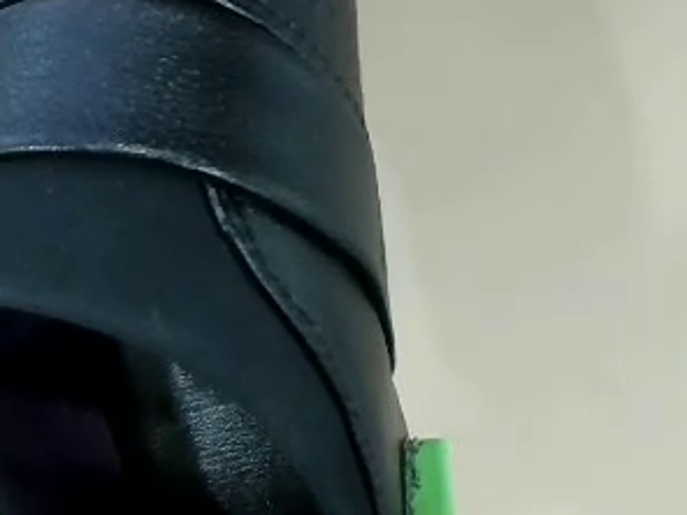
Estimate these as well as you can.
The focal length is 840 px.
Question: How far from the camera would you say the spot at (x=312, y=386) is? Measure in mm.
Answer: 89

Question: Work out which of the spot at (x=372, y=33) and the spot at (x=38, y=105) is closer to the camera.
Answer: spot at (x=38, y=105)

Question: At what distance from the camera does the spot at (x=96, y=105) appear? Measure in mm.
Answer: 84

